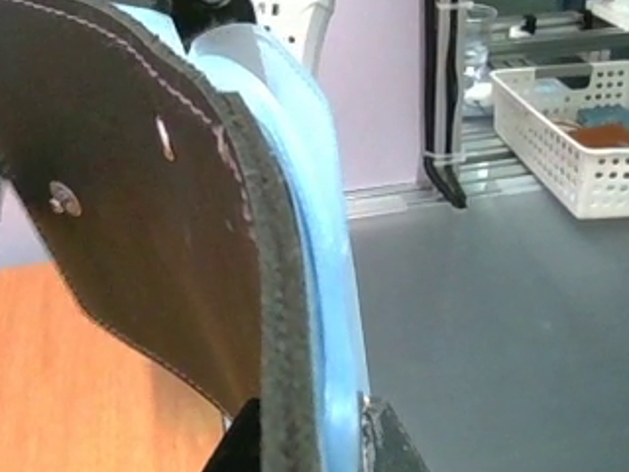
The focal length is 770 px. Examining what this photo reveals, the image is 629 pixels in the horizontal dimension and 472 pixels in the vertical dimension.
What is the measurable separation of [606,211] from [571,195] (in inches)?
1.55

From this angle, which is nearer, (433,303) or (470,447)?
(470,447)

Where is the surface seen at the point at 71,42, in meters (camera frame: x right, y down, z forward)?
(-0.039, -0.031, 0.120)

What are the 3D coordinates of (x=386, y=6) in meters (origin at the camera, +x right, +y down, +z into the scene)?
(0.076, -0.243, 0.799)

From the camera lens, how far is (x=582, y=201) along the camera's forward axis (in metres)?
0.806

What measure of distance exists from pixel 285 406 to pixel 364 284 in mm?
682

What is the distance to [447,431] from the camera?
59.8cm

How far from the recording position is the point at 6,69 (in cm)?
13.2

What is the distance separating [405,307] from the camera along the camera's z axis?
725 millimetres

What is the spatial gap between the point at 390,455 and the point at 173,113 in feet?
0.212

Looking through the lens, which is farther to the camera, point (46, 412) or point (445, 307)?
point (445, 307)

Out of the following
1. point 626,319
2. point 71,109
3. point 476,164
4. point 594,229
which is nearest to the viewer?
point 71,109

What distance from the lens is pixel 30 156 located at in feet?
0.481

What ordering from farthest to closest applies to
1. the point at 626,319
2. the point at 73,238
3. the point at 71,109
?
the point at 626,319 > the point at 73,238 > the point at 71,109

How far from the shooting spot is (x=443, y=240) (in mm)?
816

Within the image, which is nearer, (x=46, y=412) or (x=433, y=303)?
(x=46, y=412)

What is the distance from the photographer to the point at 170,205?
0.135m

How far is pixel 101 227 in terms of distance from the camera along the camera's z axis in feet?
0.501

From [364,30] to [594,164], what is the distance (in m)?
0.275

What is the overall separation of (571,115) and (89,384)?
2.358 feet

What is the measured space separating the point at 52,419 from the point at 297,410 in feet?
1.974

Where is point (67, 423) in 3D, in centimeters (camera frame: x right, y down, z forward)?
(-19.6, 14.8, 62.2)

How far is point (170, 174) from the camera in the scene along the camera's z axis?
0.129 m
